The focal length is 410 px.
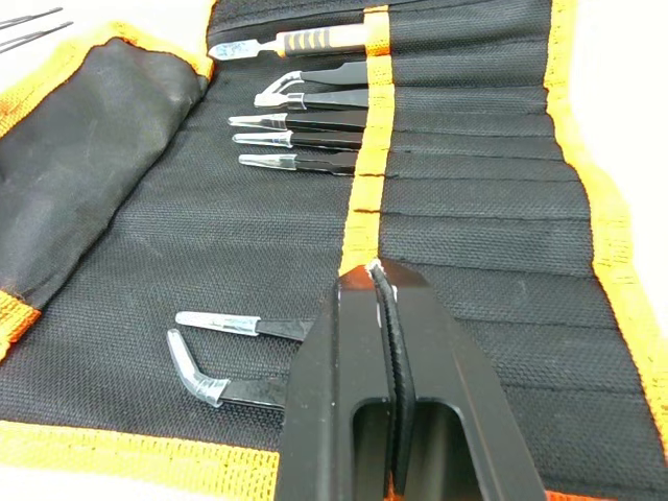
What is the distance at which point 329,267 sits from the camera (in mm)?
117

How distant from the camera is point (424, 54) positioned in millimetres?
166

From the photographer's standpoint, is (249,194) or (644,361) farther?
(249,194)

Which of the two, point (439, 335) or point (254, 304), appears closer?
point (439, 335)

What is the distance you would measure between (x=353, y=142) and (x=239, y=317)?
0.080 meters

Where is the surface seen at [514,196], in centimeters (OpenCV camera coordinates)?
(5.4, -1.6, 12.3)

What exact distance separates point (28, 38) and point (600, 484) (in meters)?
0.354

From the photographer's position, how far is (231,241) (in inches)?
5.03

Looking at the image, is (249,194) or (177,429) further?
(249,194)

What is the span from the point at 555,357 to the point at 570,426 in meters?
0.015

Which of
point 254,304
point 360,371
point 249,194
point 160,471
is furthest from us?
point 249,194

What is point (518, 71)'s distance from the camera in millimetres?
158

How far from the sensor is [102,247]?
0.435 feet

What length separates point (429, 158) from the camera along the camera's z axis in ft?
0.461

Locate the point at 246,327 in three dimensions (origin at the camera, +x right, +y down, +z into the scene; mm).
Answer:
(-22, 20, 104)

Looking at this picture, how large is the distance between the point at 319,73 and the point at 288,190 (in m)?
0.069

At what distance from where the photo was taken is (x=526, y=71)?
0.518 feet

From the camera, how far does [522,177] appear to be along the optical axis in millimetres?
127

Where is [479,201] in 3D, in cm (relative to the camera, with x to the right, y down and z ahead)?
(4.4, -1.4, 12.3)

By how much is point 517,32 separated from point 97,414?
0.186 meters

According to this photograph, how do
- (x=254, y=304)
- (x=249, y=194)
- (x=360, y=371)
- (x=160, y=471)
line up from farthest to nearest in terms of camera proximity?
1. (x=249, y=194)
2. (x=254, y=304)
3. (x=160, y=471)
4. (x=360, y=371)

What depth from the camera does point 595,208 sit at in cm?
11.4

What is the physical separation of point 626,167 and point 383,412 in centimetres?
11.2
